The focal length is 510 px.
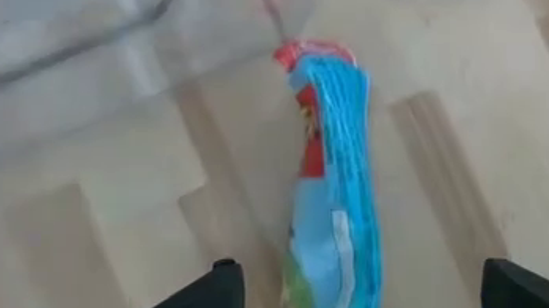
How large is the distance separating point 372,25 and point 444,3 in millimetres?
27

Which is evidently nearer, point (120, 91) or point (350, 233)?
point (350, 233)

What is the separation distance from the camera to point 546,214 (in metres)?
0.170

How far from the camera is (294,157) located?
0.597 feet

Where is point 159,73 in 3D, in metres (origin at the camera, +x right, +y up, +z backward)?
(-0.040, 0.028, -0.192)

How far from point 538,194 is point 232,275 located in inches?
4.98

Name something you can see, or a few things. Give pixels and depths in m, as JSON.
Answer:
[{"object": "blue bar", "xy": [331, 234], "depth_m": 0.153}]

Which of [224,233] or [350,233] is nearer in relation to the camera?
[350,233]

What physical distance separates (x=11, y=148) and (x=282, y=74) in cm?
10.0

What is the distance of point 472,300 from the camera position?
169mm

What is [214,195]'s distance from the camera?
18.3 cm

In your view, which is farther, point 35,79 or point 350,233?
point 35,79

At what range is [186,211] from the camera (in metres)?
0.184

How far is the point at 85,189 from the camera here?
0.188 metres

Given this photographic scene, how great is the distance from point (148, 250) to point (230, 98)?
61 millimetres

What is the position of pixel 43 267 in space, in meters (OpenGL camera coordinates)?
(-0.081, -0.041, -0.186)

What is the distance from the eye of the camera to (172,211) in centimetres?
18.4

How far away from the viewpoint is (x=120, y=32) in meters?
0.195
